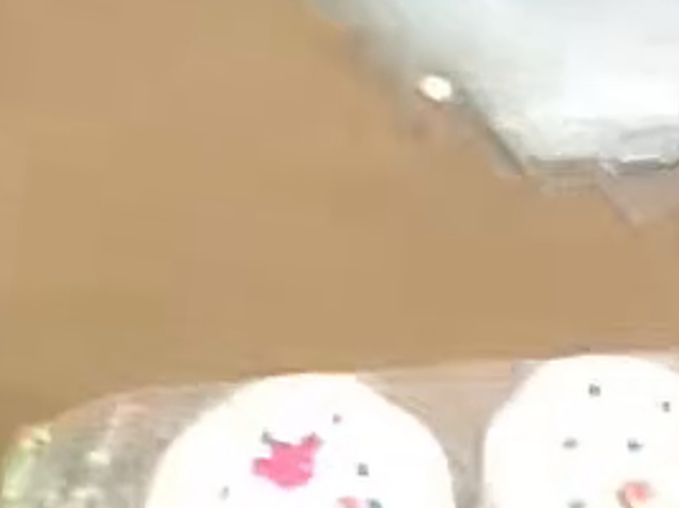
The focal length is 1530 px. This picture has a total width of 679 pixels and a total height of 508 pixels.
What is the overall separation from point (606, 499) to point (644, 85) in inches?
10.77

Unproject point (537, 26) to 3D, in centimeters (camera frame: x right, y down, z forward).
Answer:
(9.9, -11.3, 75.7)

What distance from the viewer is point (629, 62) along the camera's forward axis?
2.389ft

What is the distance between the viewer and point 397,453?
0.54 metres

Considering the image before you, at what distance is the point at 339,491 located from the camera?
1.662ft

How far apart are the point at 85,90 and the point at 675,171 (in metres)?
0.30

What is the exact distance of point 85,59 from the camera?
0.80 m

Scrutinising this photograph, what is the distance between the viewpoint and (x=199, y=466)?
530 mm

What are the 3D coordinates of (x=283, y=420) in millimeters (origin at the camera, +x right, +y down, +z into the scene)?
(-19, 58, 537)

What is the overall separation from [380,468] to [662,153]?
257 mm

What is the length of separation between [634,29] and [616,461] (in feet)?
0.96

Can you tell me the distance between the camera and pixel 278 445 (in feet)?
1.73

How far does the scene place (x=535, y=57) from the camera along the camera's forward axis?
747 mm

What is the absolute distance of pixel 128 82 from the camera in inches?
31.64

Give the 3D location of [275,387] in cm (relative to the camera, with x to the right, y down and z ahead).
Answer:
(-2.3, 4.8, 55.6)

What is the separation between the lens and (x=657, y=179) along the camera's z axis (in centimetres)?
70.9
